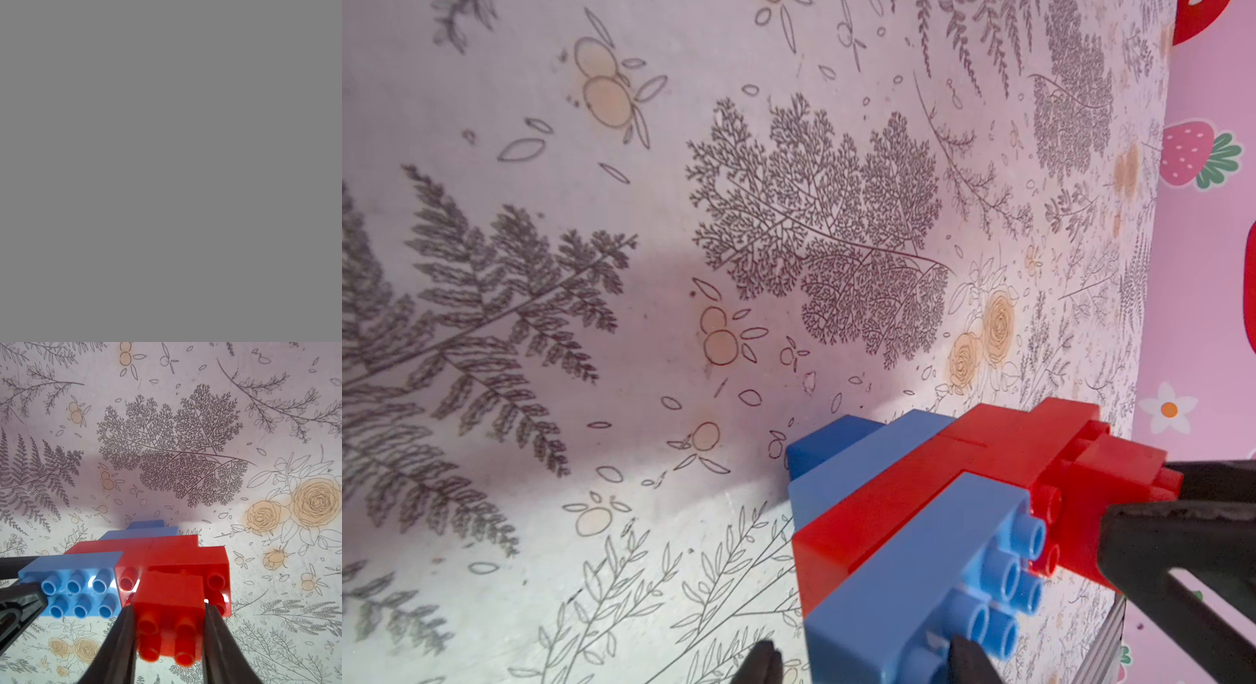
Work out how far the stepped red-and-blue plastic lego heart seen at (887,503) is from the camera's viewpoint. (in millimetres)
Answer:
116 millimetres.
How far does the camera sit from the spot at (822,75)? (in millimetres)
Answer:
169 millimetres.
What's the camera depth reading for the spot at (701,227)? (in millimetres)
Answer:
143 millimetres.
I need to know: is the spot at (1253,197) nearer the camera than the spot at (718,464) is? True or false?
Answer:
False.
Need depth of the spot at (595,251) from the camera. (in millimetres)
Answer:
125 millimetres.
The spot at (390,374) or the spot at (630,456): which one is farther away from the camera?
Answer:
The spot at (630,456).
